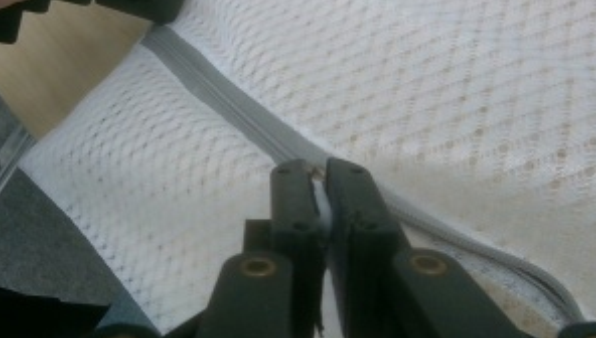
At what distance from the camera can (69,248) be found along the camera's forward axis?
1024mm

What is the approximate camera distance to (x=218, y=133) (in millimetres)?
188

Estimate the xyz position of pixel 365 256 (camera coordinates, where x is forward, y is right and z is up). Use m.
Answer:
(0.079, 0.012, -0.016)

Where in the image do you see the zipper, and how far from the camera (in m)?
(234, 105), 0.189 m

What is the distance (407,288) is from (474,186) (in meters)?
0.096

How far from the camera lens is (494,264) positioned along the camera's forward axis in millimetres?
146

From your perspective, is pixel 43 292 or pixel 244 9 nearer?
pixel 244 9

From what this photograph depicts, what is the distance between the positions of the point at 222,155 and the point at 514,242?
113mm

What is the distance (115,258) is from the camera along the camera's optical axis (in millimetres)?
195

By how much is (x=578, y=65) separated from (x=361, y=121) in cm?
7.3

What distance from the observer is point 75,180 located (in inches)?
7.90

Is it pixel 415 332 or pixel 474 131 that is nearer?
pixel 415 332

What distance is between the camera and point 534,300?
0.141 metres

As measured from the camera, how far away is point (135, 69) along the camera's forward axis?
206 mm

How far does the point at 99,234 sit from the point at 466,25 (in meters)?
0.178

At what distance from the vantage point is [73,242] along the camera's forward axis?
1.023 meters

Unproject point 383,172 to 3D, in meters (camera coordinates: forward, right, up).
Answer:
(0.164, 0.031, -0.001)

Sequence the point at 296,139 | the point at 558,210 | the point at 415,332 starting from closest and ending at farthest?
the point at 415,332, the point at 558,210, the point at 296,139
